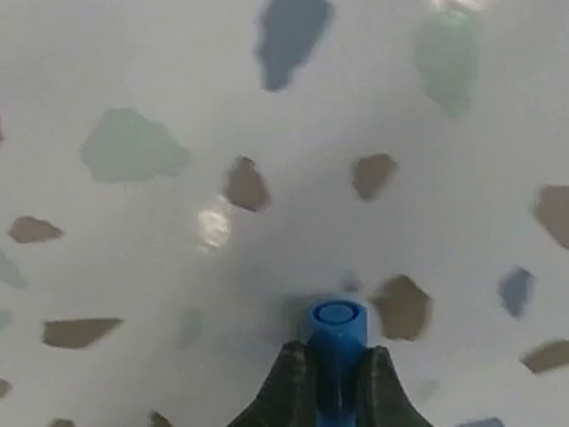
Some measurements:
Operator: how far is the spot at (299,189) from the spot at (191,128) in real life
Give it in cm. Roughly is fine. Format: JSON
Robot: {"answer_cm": 2}
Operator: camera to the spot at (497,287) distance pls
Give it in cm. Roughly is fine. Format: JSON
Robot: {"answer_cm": 15}
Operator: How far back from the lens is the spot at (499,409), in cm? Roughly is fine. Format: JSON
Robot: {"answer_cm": 16}
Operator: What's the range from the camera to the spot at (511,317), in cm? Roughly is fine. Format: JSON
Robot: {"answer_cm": 15}
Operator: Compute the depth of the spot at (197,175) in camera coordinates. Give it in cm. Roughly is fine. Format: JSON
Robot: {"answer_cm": 14}
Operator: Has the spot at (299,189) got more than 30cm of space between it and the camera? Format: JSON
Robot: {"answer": false}
